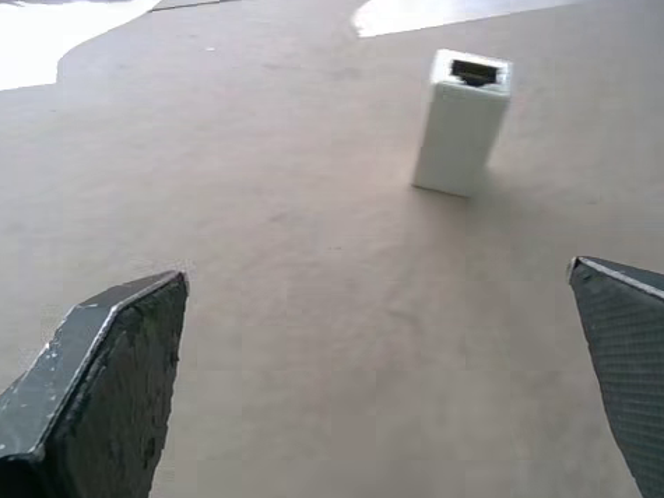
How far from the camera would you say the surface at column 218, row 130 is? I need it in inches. 7.8 inches.
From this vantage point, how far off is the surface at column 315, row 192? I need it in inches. 7.1 inches.
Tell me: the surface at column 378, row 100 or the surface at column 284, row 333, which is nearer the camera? The surface at column 284, row 333.
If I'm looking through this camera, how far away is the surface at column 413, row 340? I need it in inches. 5.6 inches.
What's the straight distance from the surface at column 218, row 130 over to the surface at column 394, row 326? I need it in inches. 3.9 inches.
